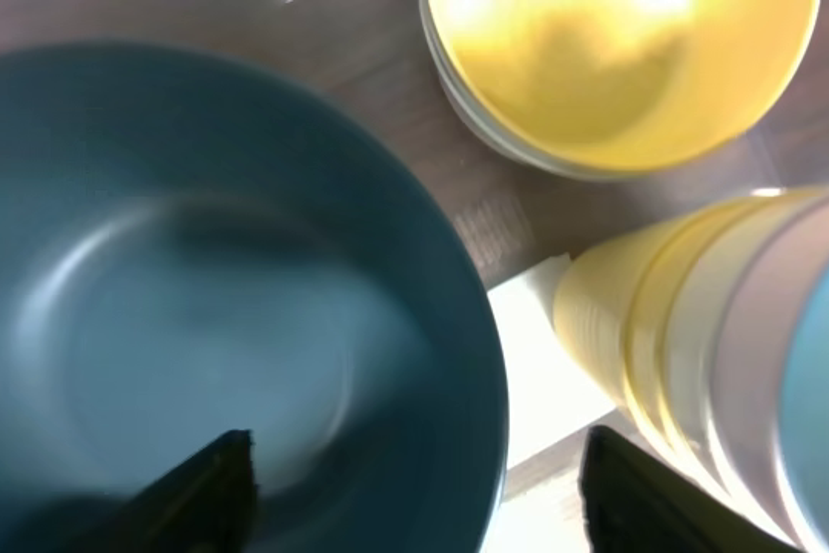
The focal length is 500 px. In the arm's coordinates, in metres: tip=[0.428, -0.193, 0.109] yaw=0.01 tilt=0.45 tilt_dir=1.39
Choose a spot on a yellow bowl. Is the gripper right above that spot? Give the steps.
Yellow bowl: at (624, 83)
Where the gripper would land: (378, 354)
Error right in the image: about 0.097 m
Error up in the image: about 0.111 m
Image right, in the arm's axes = (cos(yaw), sin(yaw)) = (cos(0.01), sin(0.01)) = (1.000, 0.010)
Image up, in the arm's axes = (-sin(yaw), cos(yaw)) = (-0.010, 1.000)
Move = error right * image right + error up * image up = 0.097 * (1.000, 0.010) + 0.111 * (-0.010, 1.000) = (0.096, 0.112) m
New position = tip + move = (0.428, -0.193) + (0.096, 0.112) = (0.524, -0.081) m
Distance to move = sqrt(0.096^2 + 0.112^2) = 0.148 m
Lined up (within 0.02 m)? 0.148 >= 0.02, so no
